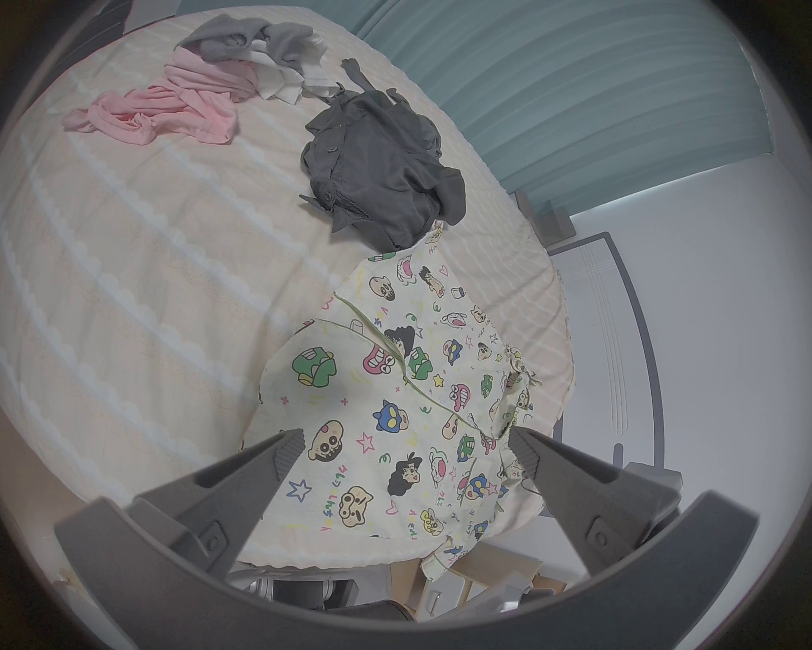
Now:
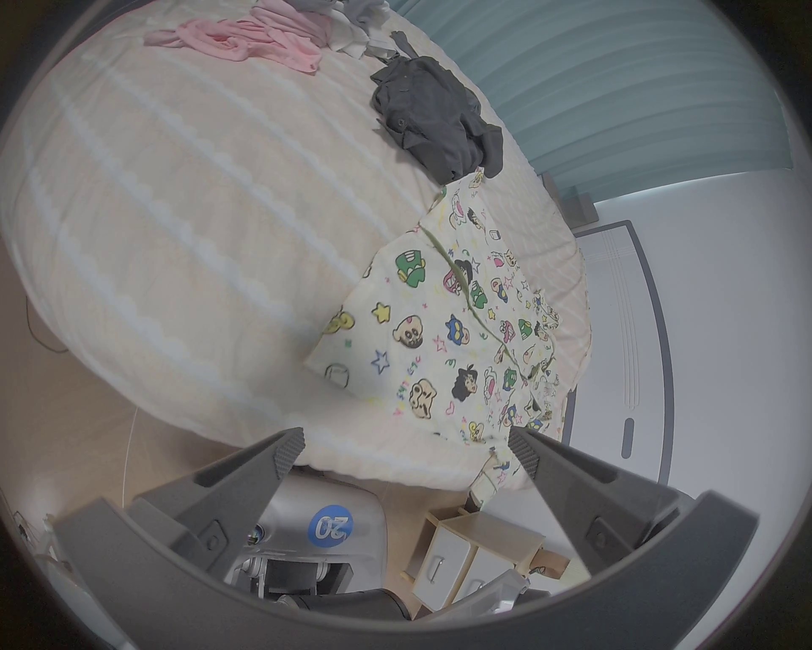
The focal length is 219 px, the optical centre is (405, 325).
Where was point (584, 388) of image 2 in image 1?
[569, 416]
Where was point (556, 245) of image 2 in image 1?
[532, 275]
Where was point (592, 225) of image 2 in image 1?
[569, 240]
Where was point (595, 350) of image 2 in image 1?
[579, 375]
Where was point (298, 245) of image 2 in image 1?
[215, 391]
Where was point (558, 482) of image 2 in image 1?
on the gripper
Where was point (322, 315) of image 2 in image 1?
hidden
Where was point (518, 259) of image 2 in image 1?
[489, 310]
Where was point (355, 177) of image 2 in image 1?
[272, 283]
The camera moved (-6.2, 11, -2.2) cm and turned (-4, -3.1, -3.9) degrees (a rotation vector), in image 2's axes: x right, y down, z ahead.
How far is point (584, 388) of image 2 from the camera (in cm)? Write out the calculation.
In image 1: (569, 416)
Lens distortion: too large to triangulate
Depth by eye ≈ 74.9 cm
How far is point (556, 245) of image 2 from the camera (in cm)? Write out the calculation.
In image 1: (532, 275)
Lens distortion: too large to triangulate
Depth by eye ≈ 70.3 cm
